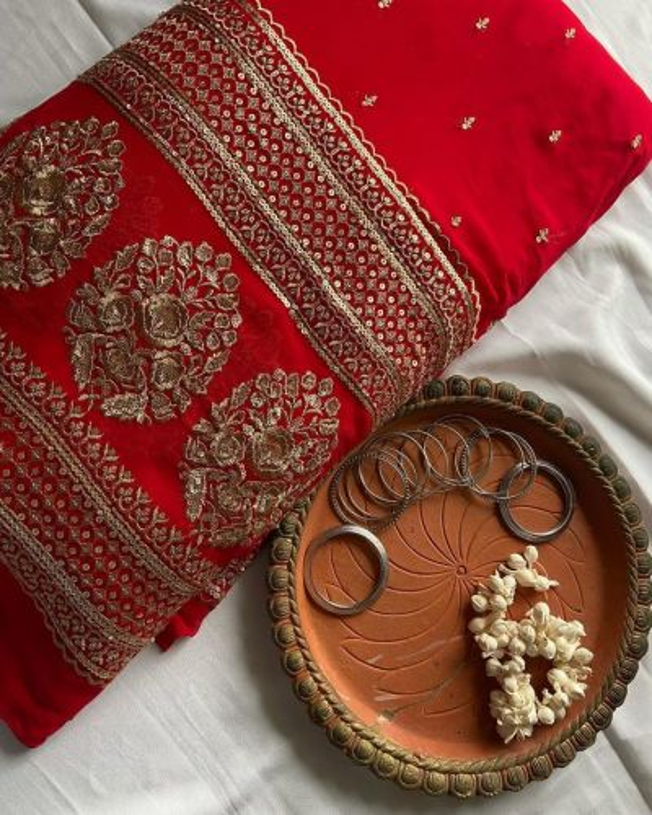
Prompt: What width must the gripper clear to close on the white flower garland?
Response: around 0.074 m

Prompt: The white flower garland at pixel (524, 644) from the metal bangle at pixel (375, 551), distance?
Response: around 0.130 m

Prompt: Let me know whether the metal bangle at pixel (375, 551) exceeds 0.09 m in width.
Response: nope

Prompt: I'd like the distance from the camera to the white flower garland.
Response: around 1.091 m

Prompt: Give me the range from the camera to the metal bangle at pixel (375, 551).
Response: around 1.106 m

